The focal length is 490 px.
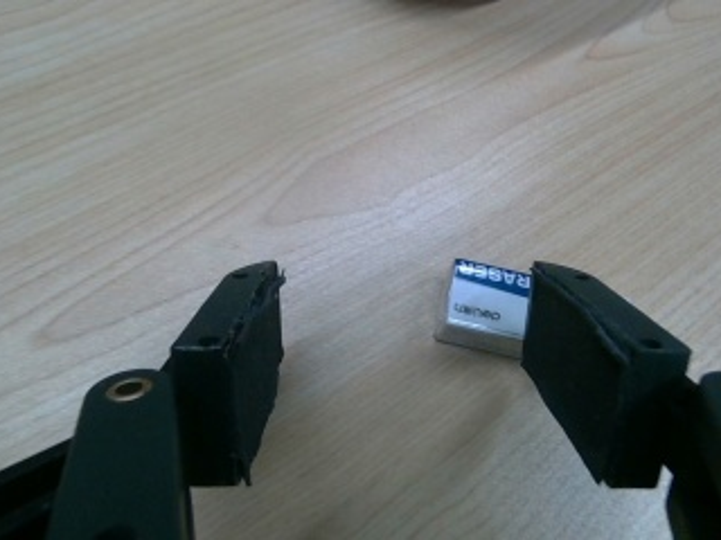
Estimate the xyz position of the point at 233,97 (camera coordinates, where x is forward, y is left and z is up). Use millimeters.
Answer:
(151, 39, 53)

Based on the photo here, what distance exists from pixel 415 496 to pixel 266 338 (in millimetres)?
49

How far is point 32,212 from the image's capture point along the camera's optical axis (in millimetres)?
126

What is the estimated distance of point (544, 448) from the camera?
0.356 feet

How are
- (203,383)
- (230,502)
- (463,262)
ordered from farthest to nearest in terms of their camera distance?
1. (463,262)
2. (230,502)
3. (203,383)

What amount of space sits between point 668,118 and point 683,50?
0.127 ft

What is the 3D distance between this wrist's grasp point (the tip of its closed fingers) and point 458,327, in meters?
0.01

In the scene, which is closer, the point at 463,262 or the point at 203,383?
the point at 203,383

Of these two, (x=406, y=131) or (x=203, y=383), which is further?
(x=406, y=131)

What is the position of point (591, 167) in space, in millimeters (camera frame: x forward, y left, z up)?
(148, -70, 31)

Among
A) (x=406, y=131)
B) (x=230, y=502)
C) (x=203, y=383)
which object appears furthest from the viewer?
(x=406, y=131)

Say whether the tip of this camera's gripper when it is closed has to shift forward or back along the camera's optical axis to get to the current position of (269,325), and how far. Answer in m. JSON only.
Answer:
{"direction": "back", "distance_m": 0.028}

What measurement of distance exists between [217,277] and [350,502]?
0.200ft

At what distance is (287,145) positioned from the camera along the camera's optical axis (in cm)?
14.4

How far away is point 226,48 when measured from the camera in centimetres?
16.1

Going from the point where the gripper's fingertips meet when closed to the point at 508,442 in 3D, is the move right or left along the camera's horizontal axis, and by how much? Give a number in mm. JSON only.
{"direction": "right", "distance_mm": 24}

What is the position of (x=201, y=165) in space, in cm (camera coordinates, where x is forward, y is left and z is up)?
(13.8, 4.5, 3.0)

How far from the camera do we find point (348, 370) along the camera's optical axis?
0.372 feet

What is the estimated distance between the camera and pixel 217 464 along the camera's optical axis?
7.1 cm

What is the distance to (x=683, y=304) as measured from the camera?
0.13 metres

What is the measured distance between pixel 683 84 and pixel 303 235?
0.14m

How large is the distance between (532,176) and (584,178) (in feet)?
0.05

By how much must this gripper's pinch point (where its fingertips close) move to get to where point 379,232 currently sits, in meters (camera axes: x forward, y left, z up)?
(0.018, 0.003, 0.018)

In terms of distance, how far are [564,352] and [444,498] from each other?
43 mm

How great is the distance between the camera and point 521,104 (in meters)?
0.16

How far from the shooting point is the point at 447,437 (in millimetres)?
108
